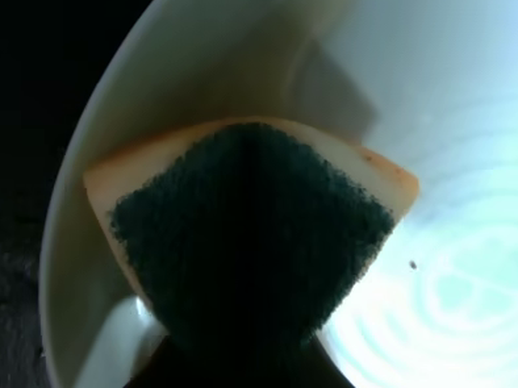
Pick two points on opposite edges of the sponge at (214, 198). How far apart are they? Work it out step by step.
True span: about 4.5 cm
Edges: (143, 142), (341, 299)
Span in pixels = sqrt((341 - 143)^2 + (299 - 142)^2) = 253 px
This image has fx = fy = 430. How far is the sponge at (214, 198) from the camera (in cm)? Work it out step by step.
Distance = focal length * true span / span in pixels = 430 * 4.5 / 253 = 7.6 cm
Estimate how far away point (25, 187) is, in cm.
8.9
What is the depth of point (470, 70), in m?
0.085
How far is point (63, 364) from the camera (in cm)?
9.7
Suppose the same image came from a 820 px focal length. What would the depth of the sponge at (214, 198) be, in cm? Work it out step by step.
Distance = focal length * true span / span in pixels = 820 * 4.5 / 253 = 14.6 cm
